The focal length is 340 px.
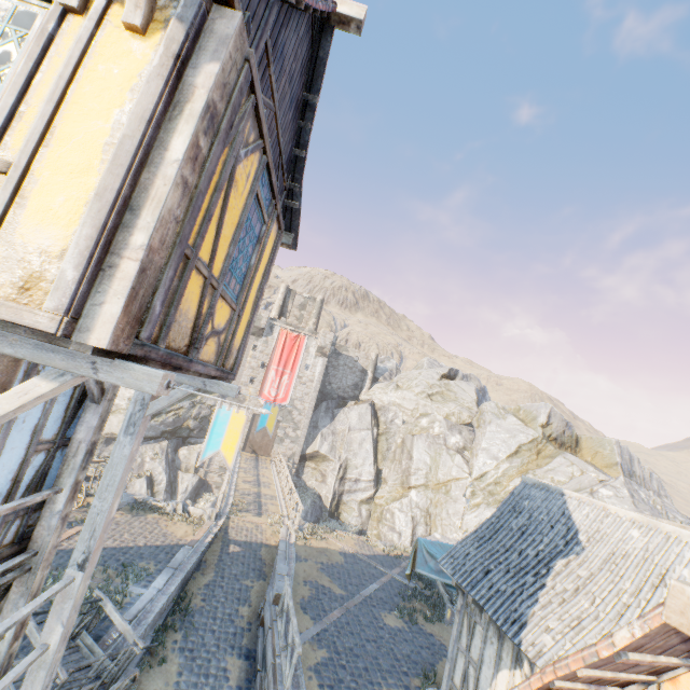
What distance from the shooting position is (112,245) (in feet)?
8.26

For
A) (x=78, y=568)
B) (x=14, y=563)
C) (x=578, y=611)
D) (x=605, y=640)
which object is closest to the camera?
(x=605, y=640)

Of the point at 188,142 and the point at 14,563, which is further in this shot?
the point at 14,563

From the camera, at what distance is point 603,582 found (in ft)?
23.8

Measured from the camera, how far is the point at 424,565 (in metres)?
12.2

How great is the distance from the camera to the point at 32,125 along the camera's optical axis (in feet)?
8.12

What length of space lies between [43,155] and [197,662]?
44.6 ft

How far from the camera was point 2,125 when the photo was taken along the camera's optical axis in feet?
8.07

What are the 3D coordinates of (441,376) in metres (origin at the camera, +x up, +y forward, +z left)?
(-4.07, 44.19, -12.36)

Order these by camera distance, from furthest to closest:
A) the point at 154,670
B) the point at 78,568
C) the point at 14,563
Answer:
the point at 154,670 > the point at 78,568 > the point at 14,563

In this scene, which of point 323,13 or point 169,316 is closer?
point 169,316

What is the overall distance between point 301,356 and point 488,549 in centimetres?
3010

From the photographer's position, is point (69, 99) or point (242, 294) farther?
point (242, 294)

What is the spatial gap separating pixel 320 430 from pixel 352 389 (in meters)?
6.58

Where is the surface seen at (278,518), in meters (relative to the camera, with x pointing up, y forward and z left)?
(-9.89, 19.72, 3.79)

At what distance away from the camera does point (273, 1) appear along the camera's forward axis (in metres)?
3.63

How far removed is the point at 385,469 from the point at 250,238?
34.7 meters

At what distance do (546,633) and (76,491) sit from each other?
29.7ft

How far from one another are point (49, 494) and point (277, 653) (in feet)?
27.3

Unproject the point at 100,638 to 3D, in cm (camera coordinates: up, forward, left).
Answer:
(-729, 856, 606)

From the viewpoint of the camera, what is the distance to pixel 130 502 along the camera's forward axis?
1658 cm

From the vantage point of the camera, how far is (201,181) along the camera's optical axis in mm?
2979

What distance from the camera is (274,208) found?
5668mm
